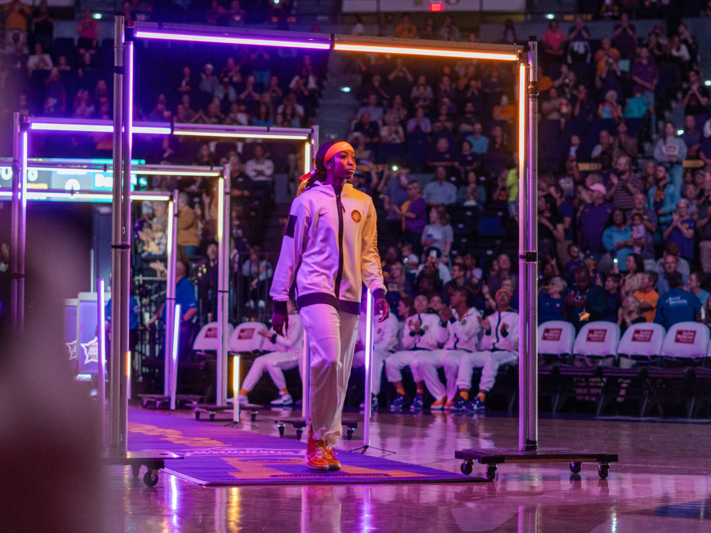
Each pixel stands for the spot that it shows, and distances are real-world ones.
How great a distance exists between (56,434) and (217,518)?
132 inches

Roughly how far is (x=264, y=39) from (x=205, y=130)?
10.7 ft

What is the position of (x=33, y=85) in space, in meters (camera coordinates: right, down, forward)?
(-6.23, -3.50, 19.94)

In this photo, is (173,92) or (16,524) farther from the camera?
(173,92)

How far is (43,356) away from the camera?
1.37 meters

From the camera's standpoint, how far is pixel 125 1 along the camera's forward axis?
889 inches

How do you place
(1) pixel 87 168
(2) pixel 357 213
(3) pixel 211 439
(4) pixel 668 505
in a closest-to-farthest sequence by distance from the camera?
(4) pixel 668 505
(2) pixel 357 213
(3) pixel 211 439
(1) pixel 87 168

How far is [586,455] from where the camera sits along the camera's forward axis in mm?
6432

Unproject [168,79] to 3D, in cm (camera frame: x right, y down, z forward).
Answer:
(-385, -384, 2121)

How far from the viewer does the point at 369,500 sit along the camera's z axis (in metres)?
5.18

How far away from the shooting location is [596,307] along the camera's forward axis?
539 inches

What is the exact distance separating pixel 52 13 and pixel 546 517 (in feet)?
68.5

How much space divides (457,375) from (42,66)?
1186cm

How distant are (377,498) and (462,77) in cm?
1610

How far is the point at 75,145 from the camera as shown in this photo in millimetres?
18667

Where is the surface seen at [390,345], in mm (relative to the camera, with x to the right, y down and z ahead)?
(474, 1080, 14121)

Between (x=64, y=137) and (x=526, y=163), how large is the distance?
13.7 m

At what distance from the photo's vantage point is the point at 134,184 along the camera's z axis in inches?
556

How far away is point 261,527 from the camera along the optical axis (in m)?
4.27

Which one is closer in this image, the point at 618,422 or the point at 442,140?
the point at 618,422

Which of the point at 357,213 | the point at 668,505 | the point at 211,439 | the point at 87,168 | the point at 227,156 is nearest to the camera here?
the point at 668,505

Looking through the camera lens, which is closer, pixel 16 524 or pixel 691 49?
pixel 16 524

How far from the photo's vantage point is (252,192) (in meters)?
17.5
